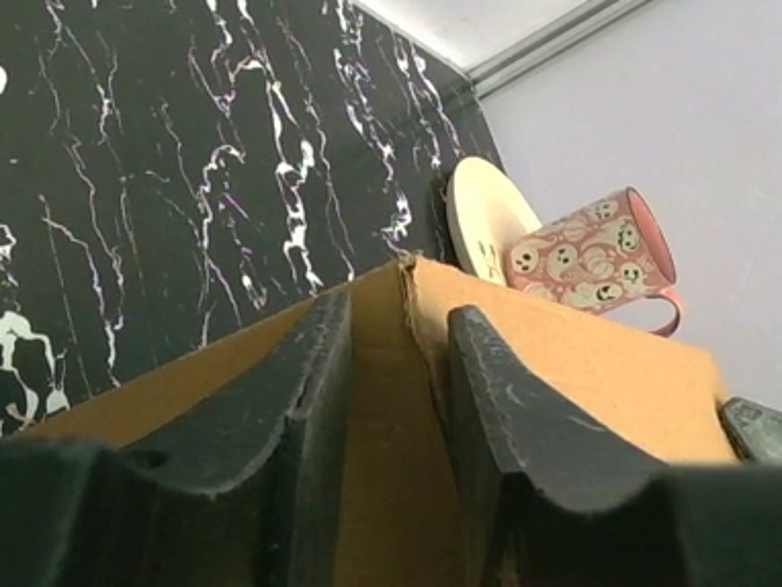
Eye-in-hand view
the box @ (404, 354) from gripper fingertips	0.007 metres.
